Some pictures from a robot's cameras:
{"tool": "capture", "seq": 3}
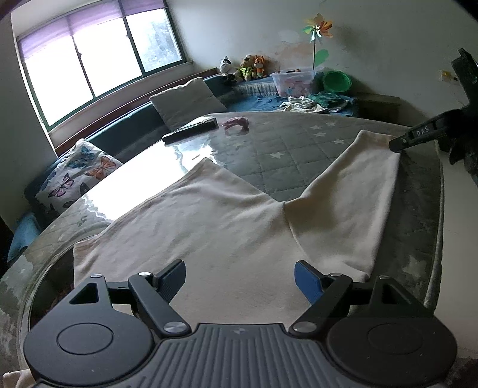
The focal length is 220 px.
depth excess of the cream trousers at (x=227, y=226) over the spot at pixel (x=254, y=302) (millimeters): 77
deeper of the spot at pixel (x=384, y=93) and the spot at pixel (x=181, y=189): spot at pixel (x=384, y=93)
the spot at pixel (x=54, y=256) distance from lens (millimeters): 317
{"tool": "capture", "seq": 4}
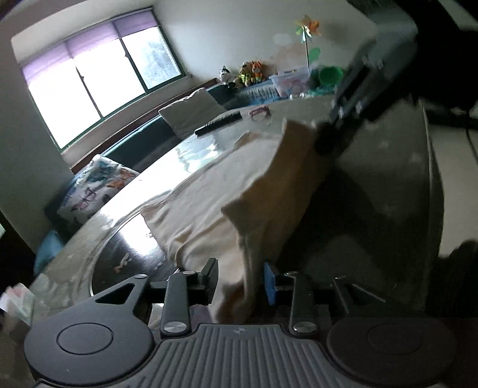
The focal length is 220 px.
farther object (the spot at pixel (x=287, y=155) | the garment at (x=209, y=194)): garment at (x=209, y=194)
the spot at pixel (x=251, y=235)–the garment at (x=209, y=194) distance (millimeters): 188
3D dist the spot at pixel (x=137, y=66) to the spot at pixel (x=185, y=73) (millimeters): 743
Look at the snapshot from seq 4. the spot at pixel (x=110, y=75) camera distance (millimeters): 2072
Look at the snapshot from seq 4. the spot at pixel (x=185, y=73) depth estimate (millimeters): 2765
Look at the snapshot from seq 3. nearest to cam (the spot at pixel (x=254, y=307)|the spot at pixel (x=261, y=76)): spot at pixel (x=254, y=307)
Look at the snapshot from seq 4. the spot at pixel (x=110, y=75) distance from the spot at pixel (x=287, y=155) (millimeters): 3019
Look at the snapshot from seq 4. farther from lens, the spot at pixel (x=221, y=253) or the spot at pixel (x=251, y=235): spot at pixel (x=221, y=253)
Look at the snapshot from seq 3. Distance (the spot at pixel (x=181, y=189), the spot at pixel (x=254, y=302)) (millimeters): 222
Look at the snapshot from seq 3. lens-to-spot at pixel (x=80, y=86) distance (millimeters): 1766
